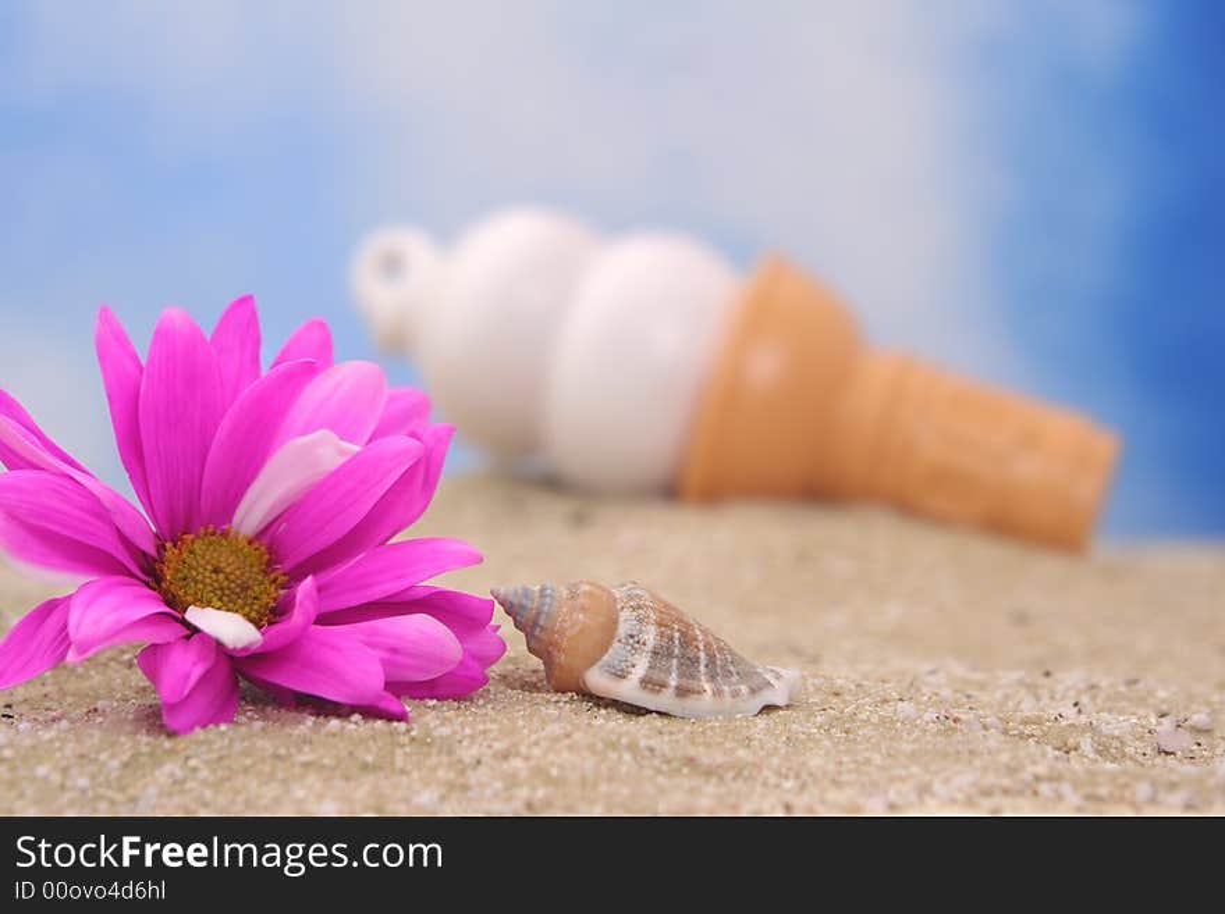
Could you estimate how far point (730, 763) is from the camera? roughly 210mm
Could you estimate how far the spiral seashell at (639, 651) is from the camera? roughly 228mm
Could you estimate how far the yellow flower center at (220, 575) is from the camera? roughly 223mm
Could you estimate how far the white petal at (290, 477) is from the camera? roughly 221mm
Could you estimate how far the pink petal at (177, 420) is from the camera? roughly 225mm
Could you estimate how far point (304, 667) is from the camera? roughly 216mm
